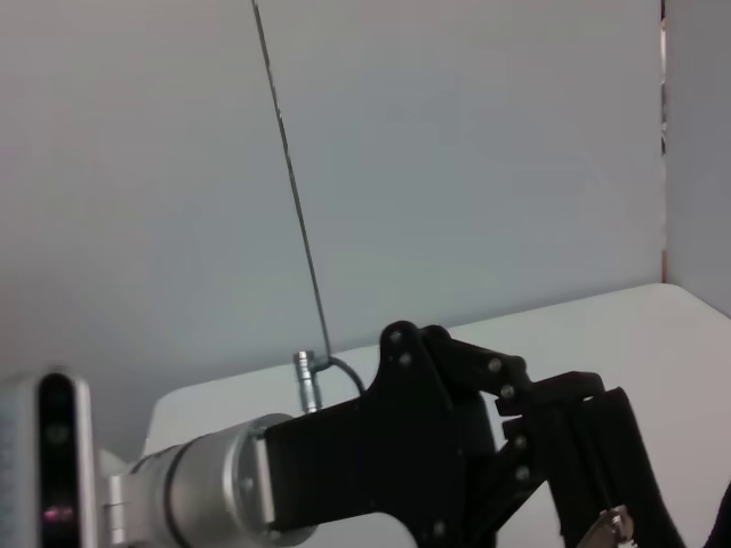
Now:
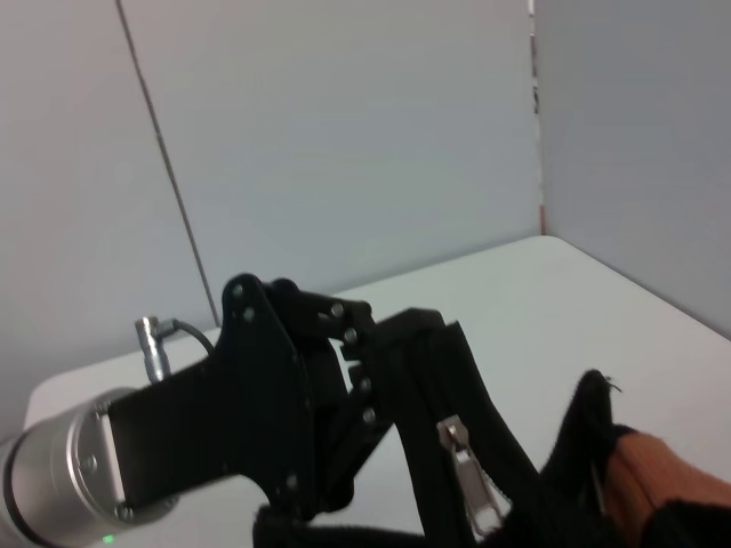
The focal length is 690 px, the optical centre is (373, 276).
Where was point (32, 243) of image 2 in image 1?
[167, 265]
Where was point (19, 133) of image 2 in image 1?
[164, 163]
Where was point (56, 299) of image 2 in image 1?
[184, 318]
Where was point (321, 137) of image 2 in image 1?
[440, 176]
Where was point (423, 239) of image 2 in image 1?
[535, 280]
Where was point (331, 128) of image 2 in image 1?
[451, 167]
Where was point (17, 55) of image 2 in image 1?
[168, 92]
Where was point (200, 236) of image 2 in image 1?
[318, 266]
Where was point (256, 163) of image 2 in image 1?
[375, 199]
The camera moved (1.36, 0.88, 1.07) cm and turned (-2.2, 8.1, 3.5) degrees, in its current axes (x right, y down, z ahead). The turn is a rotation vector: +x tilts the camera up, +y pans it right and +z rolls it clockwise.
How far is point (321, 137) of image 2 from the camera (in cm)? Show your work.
In image 1: (440, 176)
Lens distortion: small
With the camera's turn undone = (440, 176) rotated by (2.2, -8.1, -3.5) degrees = (335, 148)
Shift in x = 335 - 321 = 14 px
Pixels from centre = 335 - 373 = -38 px
Depth = (focal length * move right - pixels from centre * move ahead) / shift = (690 * 1.36 - (-38) * 1.07) / 14 = (938.4 - (-40.66)) / 14 = 979.06 / 14 = 69.9 cm
